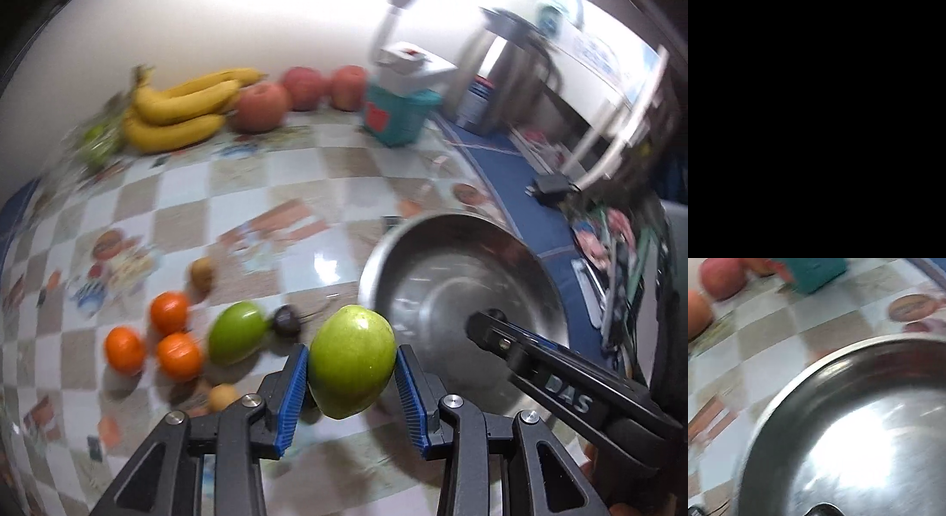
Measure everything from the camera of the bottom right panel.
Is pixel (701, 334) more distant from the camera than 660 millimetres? No.
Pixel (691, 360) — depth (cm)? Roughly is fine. Approximately 34 centimetres.
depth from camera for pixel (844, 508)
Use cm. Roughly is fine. Approximately 17 centimetres.
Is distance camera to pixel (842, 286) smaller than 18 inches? Yes.
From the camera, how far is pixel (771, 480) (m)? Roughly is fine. Approximately 0.19 metres.
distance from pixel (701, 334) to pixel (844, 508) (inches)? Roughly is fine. Approximately 12 inches.
